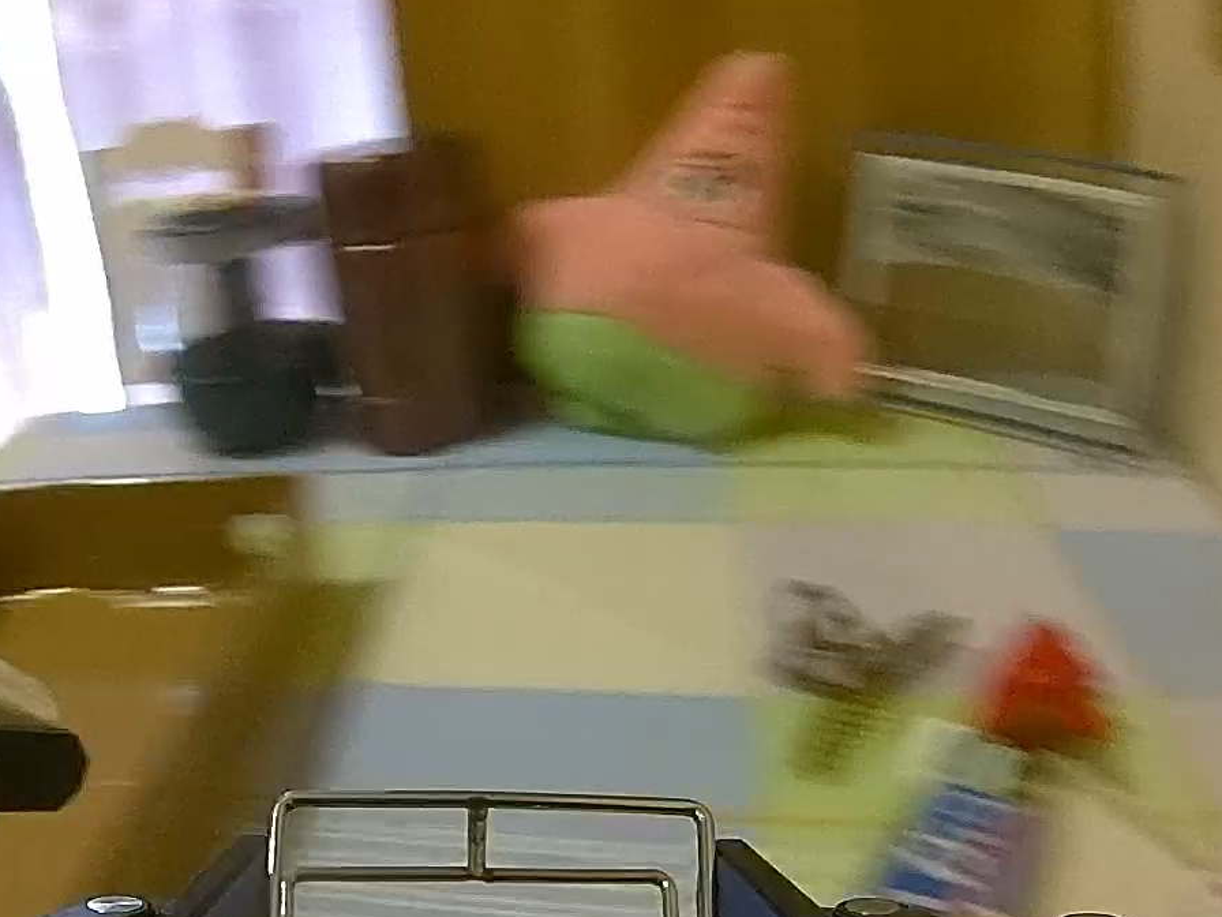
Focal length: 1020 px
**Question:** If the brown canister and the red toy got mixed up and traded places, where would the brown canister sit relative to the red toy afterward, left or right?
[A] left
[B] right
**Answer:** [B]

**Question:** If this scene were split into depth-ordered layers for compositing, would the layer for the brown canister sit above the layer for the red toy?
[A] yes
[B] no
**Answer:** [B]

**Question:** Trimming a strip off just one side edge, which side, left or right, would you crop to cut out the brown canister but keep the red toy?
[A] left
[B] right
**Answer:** [A]

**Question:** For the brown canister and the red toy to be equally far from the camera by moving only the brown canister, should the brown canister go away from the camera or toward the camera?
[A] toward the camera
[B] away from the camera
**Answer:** [A]

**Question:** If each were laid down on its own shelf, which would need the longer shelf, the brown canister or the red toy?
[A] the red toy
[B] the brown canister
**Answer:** [B]

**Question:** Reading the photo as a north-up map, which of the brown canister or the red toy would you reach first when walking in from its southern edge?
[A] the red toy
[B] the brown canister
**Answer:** [A]

